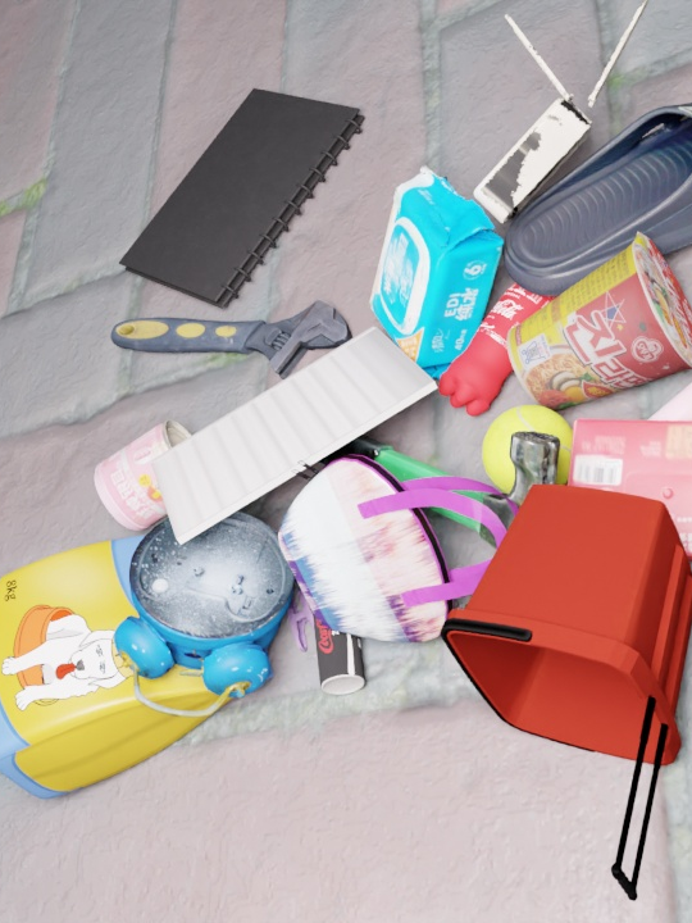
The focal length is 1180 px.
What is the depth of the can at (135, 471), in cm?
97.9
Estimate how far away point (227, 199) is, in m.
1.122
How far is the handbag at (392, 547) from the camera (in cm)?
77.1
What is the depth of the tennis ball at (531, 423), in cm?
81.0
